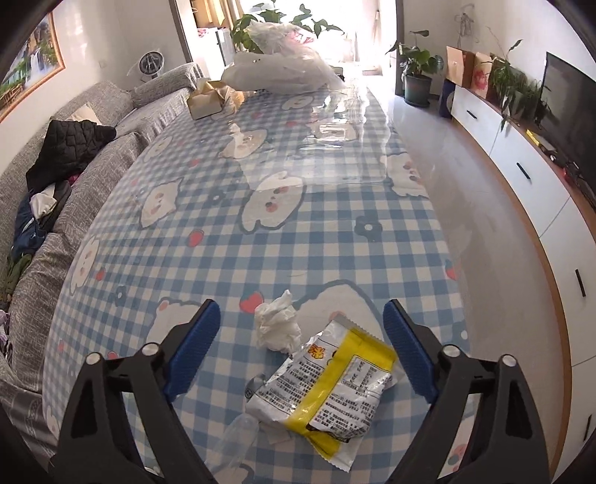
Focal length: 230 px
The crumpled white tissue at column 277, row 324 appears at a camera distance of 0.159 m.
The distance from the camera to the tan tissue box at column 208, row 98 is 0.480 m.
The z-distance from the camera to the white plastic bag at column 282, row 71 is 0.455 m.
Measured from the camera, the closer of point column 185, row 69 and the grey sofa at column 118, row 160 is the grey sofa at column 118, row 160.
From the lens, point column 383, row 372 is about 0.137 m away.
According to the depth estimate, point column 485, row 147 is 0.941 m from the camera.
